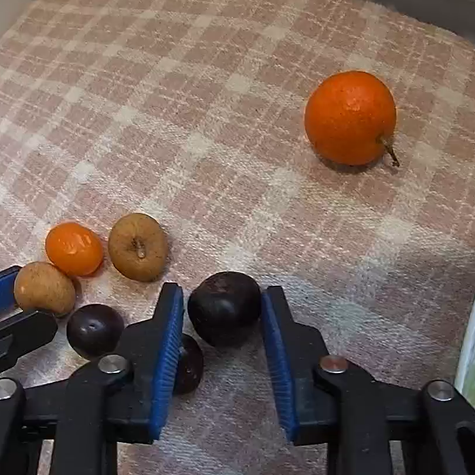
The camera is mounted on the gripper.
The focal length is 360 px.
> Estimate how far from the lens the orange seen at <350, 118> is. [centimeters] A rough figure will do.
Maybe 12 centimeters.
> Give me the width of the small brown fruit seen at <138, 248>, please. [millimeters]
That'd be about 25 millimeters.
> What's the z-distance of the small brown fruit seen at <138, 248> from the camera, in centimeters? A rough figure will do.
Around 14 centimeters.
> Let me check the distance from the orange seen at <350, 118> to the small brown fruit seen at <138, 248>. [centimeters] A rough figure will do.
It comes to 9 centimeters.
